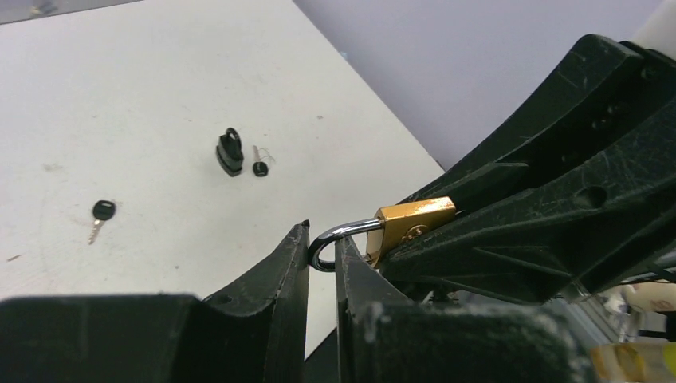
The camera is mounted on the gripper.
How long is the black padlock, as best you can tell?
Options: 7.5 centimetres | 11.9 centimetres | 18.9 centimetres
=> 7.5 centimetres
How far would I have to move to get from the black padlock at (229, 152) to the small key at (259, 166) in a straight line?
Options: 6.7 centimetres | 10.2 centimetres
=> 6.7 centimetres
Looking at this photo, what's the depth of the small key?
Options: 30.1 centimetres | 60.2 centimetres
=> 60.2 centimetres
Estimate the camera's range to the black padlock.
Options: 54.7 centimetres | 33.3 centimetres
=> 54.7 centimetres
Find the depth of the silver steel shackle.
Options: 13.2 centimetres | 6.7 centimetres
=> 13.2 centimetres
